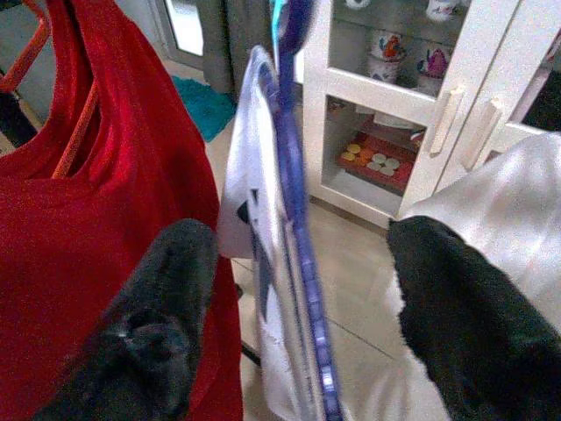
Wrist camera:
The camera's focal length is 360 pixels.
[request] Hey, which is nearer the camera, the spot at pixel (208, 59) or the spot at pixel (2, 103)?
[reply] Going with the spot at pixel (2, 103).
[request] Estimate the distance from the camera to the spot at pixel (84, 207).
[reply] Around 20.5 cm.
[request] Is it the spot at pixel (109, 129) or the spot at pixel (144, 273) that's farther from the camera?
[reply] I'd go with the spot at pixel (109, 129).
